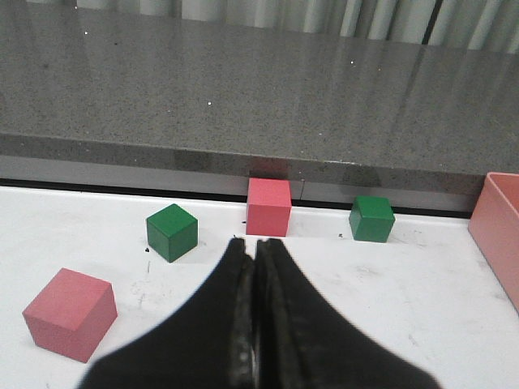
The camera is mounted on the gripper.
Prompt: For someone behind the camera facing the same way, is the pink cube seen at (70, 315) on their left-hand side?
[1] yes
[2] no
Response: 1

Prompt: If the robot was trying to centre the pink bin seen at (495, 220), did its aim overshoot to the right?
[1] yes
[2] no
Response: 2

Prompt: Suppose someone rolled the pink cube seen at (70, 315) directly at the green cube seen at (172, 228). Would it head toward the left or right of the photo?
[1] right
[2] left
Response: 1

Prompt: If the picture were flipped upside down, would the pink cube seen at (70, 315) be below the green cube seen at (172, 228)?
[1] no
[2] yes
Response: 1

